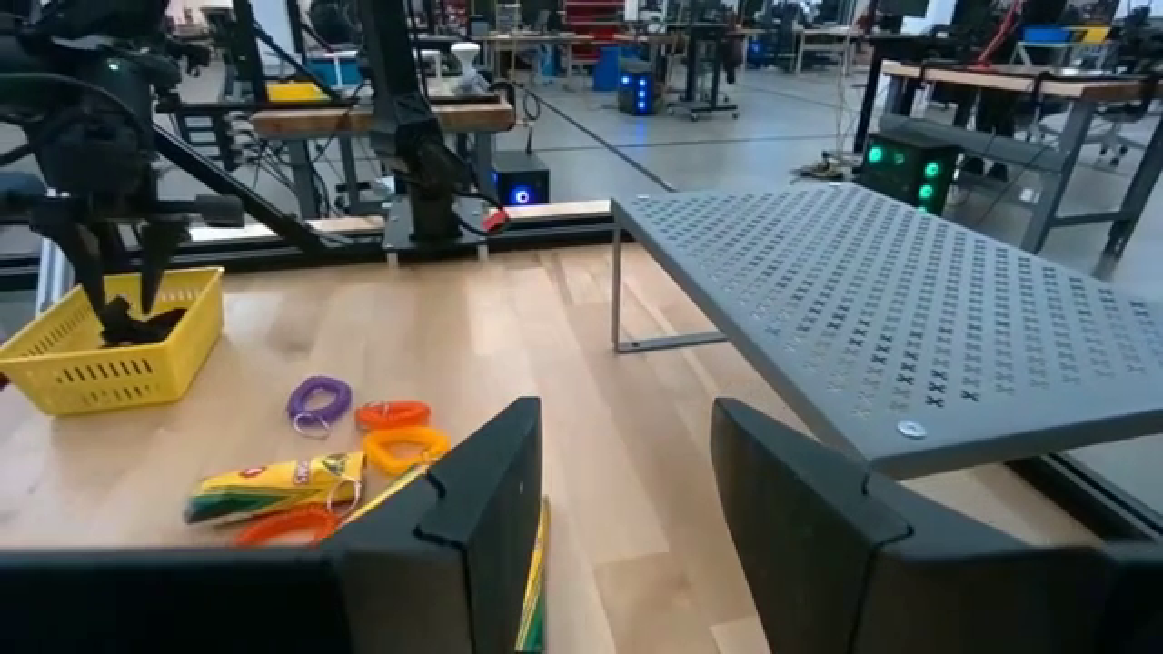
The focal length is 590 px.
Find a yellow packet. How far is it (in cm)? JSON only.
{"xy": [268, 489], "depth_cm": 34.3}
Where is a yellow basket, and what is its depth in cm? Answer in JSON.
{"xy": [79, 378], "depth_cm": 41.9}
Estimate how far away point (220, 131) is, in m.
1.765
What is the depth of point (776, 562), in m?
0.080
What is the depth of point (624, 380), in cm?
48.0
